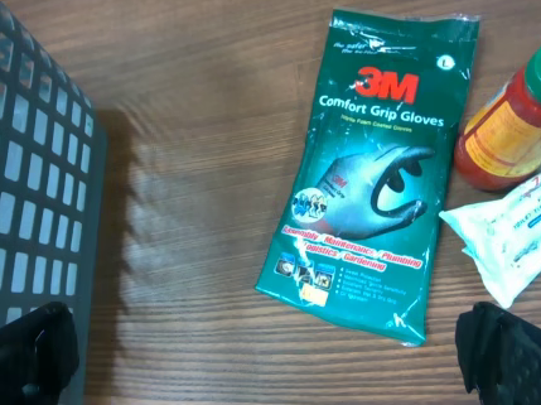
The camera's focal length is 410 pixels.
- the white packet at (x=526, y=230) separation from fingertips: 0.282 meters
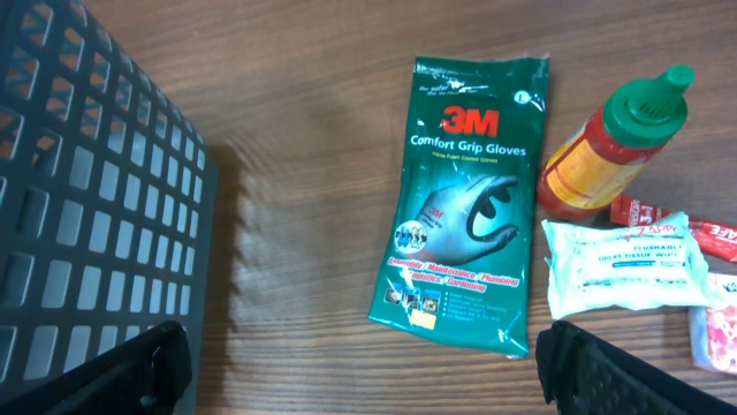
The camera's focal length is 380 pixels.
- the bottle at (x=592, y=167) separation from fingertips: 0.236 meters
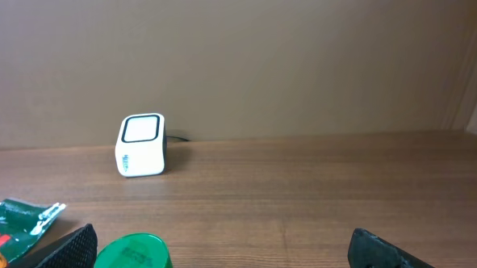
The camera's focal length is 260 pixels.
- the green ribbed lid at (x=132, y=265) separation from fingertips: 0.156 meters
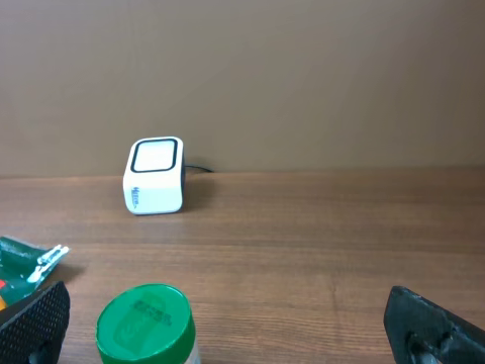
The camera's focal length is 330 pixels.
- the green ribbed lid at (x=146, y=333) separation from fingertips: 0.144 meters
